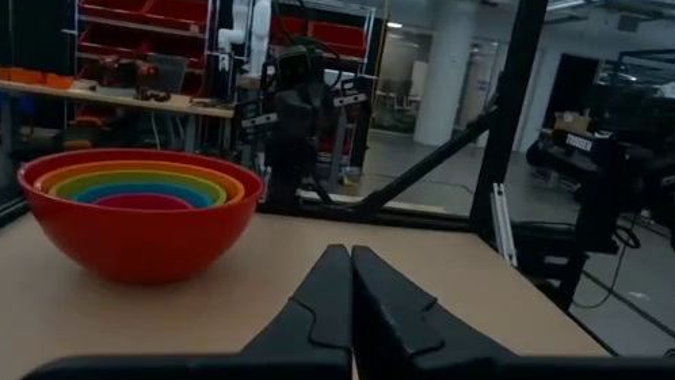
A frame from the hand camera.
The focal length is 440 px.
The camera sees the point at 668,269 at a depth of 3.6 m.
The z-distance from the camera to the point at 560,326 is 0.5 m.
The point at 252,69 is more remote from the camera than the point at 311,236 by 2.0 m.
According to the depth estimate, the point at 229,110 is 2.7 m from the camera.
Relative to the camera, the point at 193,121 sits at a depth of 2.9 m.
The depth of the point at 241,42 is 2.7 m.
